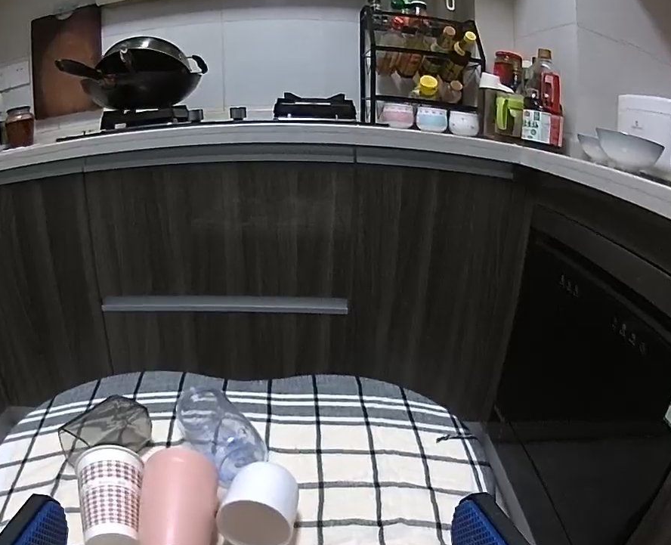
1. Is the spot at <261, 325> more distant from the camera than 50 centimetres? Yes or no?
Yes
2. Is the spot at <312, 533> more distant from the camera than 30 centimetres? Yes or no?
Yes
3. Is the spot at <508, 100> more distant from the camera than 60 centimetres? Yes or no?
Yes
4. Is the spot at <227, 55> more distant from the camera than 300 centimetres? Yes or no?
No
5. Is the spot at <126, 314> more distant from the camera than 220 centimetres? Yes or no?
No
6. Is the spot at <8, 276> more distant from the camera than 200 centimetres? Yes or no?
No
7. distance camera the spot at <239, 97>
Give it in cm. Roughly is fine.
Around 144 centimetres
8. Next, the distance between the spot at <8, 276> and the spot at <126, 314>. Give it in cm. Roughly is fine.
Around 34 centimetres
